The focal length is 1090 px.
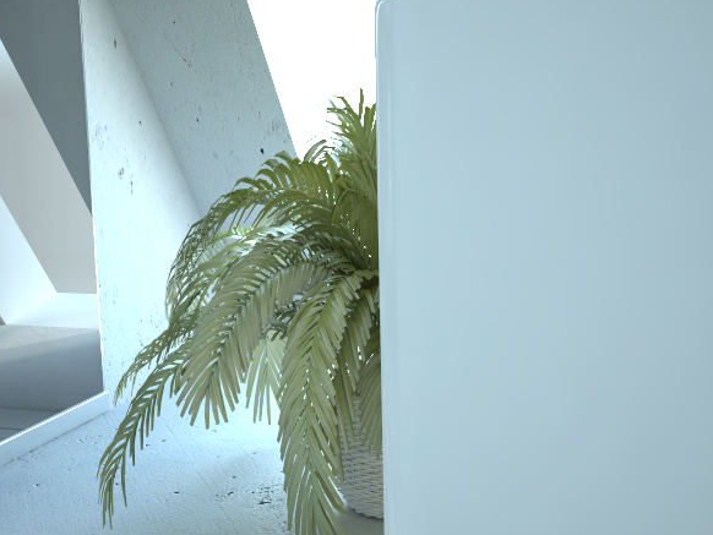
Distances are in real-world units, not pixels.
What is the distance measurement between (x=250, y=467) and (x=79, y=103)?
1109 millimetres

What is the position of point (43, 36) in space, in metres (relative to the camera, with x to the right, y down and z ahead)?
(-0.80, -0.60, 2.81)

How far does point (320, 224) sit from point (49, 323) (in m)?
1.03

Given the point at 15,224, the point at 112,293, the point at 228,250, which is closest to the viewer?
the point at 228,250

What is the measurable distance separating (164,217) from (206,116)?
0.35 m

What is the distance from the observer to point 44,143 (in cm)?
283

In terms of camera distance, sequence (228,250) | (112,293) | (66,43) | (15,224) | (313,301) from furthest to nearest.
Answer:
(112,293)
(66,43)
(15,224)
(228,250)
(313,301)

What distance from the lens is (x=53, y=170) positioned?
2869 millimetres

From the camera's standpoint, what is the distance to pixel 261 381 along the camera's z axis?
280 cm

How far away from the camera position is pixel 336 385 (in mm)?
1941

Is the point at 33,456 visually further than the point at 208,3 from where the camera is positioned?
No

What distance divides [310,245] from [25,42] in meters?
1.08

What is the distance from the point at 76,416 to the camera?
299cm

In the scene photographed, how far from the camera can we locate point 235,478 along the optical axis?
8.40 ft

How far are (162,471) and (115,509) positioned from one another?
245 mm

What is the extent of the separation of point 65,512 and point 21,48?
3.78ft

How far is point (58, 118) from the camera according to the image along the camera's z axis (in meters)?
2.88

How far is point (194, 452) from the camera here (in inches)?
109

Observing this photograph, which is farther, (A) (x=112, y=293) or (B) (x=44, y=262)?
(A) (x=112, y=293)

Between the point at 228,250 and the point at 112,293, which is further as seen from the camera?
the point at 112,293

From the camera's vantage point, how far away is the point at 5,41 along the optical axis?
2669 mm

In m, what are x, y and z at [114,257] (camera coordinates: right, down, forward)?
(-0.70, -0.03, 3.17)

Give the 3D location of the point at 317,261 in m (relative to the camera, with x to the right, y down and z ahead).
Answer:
(-0.08, -0.01, 2.17)
